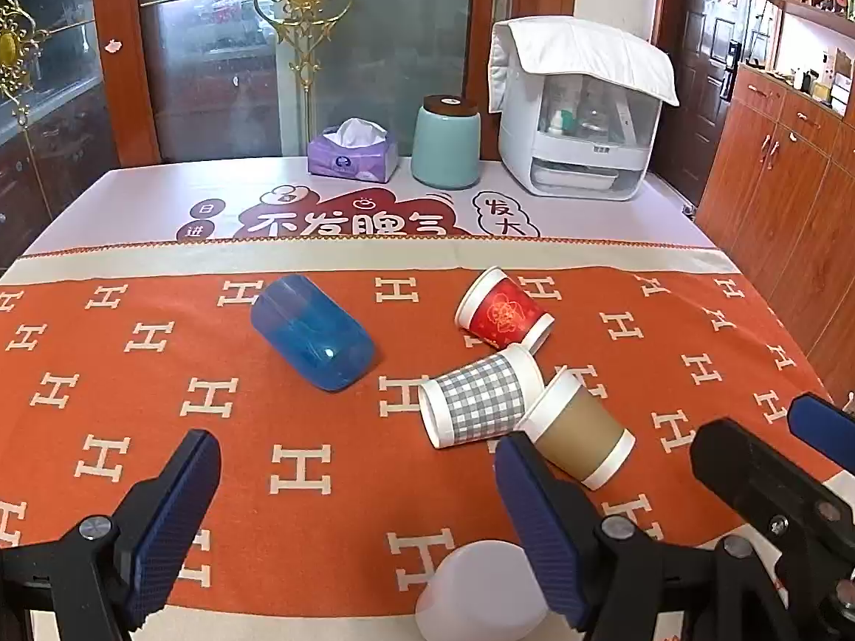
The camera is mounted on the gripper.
Input: How long is the blue cup seen at [307, 328] physically?
a: 67 millimetres b: 118 millimetres
Output: b: 118 millimetres
Input: How long is the red cup seen at [496, 311] physically?
a: 363 millimetres b: 85 millimetres c: 41 millimetres d: 176 millimetres
Output: b: 85 millimetres
Input: Set the gripper width for the red cup seen at [496, 311]: how wide is it?
a: 36 millimetres b: 60 millimetres
Output: b: 60 millimetres
Input: What would you say the width of the blue cup seen at [307, 328] is?
a: 34 millimetres b: 66 millimetres
Output: b: 66 millimetres
Input: How far is the brown cup seen at [570, 427] located from the red cup seen at [496, 311]?
a: 650 millimetres b: 64 millimetres c: 139 millimetres d: 300 millimetres
Output: c: 139 millimetres
